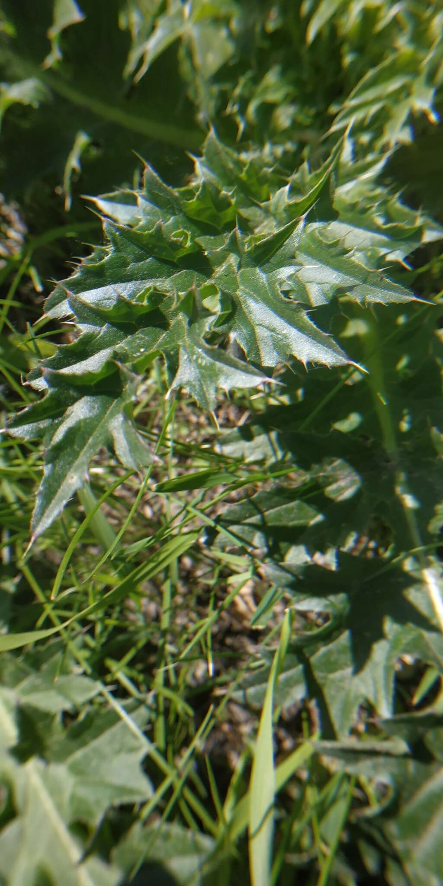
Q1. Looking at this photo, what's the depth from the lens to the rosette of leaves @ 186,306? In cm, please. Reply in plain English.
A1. 29.0 cm, roughly.

